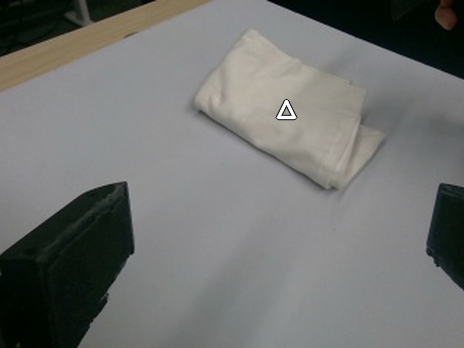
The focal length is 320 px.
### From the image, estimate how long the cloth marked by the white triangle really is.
Tip to tip, the cloth marked by the white triangle measures about 200 millimetres.

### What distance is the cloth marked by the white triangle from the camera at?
In camera coordinates, the cloth marked by the white triangle has a depth of 347 millimetres.

